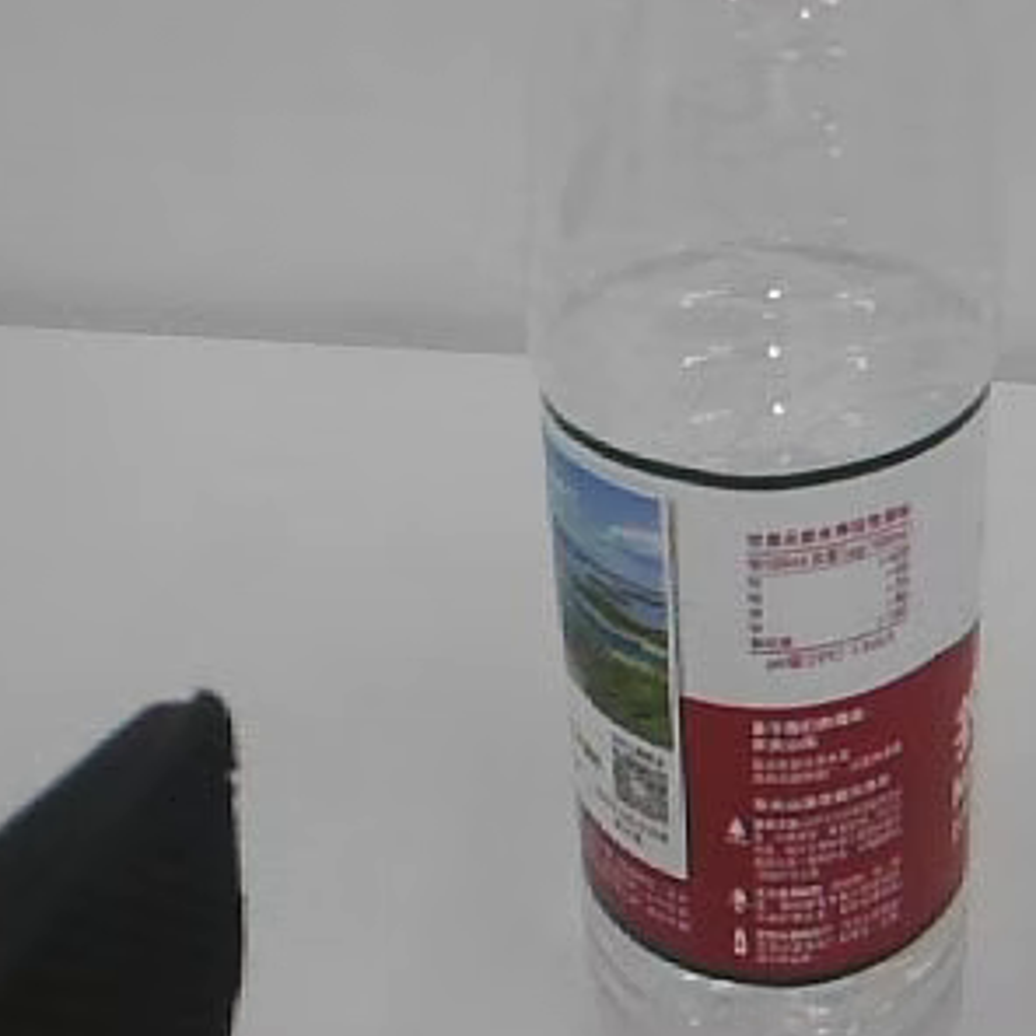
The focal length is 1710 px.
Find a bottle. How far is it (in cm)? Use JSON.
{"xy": [768, 201], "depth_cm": 20.0}
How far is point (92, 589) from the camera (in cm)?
40.8
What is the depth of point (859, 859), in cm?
24.3
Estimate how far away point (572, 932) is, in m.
0.313
